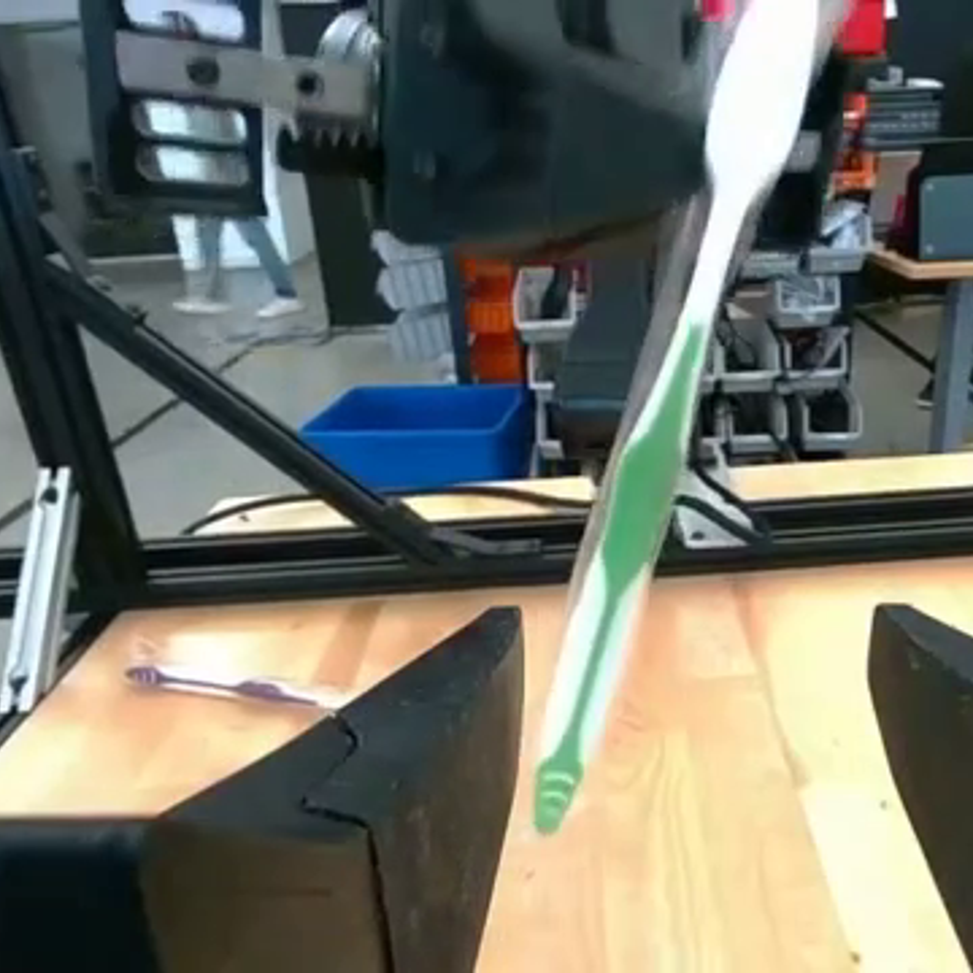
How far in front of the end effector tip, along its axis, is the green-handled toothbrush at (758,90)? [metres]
0.065 metres

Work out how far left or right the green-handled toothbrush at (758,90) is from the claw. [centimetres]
1.4 centimetres to the right

